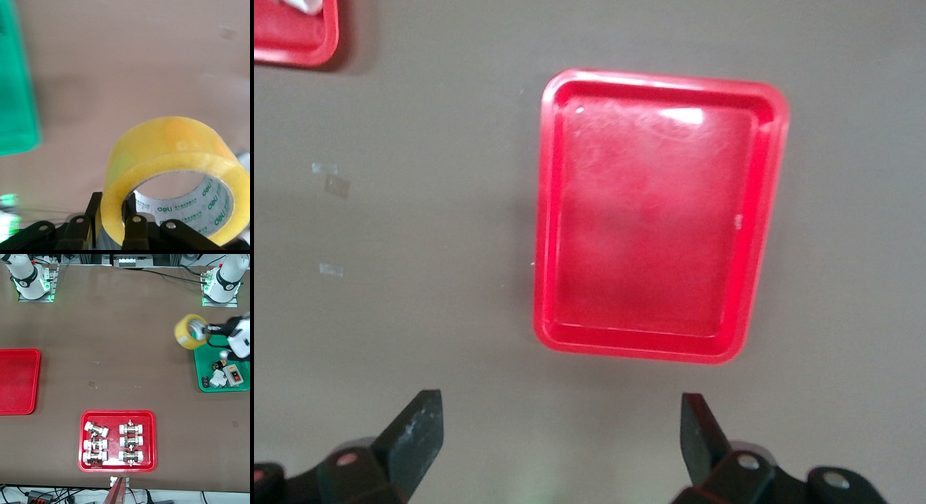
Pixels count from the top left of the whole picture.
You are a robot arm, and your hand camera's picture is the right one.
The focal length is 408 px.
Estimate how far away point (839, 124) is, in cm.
45.8
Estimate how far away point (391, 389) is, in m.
0.577
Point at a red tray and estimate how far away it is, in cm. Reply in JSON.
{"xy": [554, 209], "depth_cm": 48.8}
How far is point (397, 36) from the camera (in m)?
0.453
